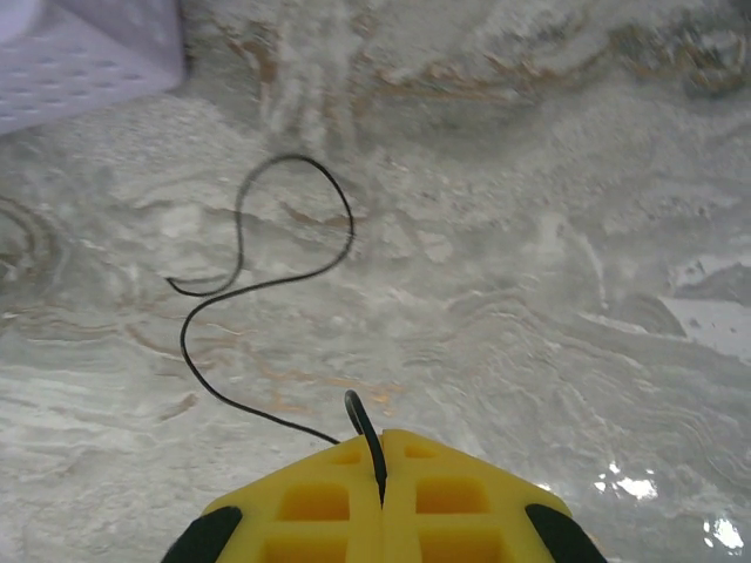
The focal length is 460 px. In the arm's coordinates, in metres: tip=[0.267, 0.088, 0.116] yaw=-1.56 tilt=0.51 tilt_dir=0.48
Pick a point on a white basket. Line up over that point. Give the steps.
White basket: pixel (74, 55)
Spot straight below the gripper: (441, 365)
Error right in the image ≈ -0.122 m
Error up in the image ≈ 0.120 m
Image right, in the arm's axes = (cos(yaw), sin(yaw)) = (cos(-1.56), sin(-1.56)) = (0.011, -1.000)
Image up, in the arm's axes = (-sin(yaw), cos(yaw)) = (1.000, 0.011)
Move = error right * image right + error up * image up = -0.122 * (0.011, -1.000) + 0.120 * (1.000, 0.011) = (0.119, 0.123) m
Goal = tip + move = (0.267, 0.088) + (0.119, 0.123) = (0.386, 0.211) m
Length of the move = sqrt(0.119^2 + 0.123^2) = 0.171 m
Lined up to begin with (within 0.02 m)? 0.171 >= 0.02, so no
